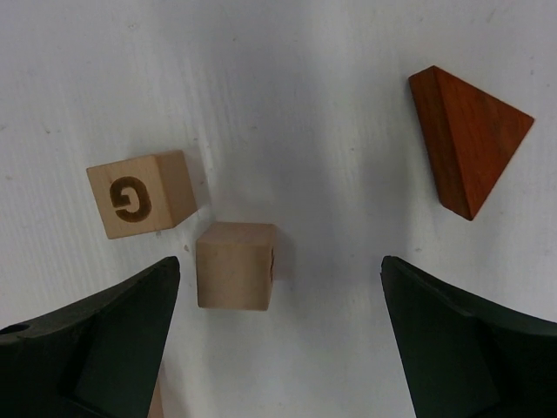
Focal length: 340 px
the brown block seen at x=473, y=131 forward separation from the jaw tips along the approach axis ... 1.9 centimetres
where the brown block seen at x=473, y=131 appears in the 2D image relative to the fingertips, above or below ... above
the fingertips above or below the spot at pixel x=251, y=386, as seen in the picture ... above
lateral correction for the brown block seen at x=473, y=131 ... right
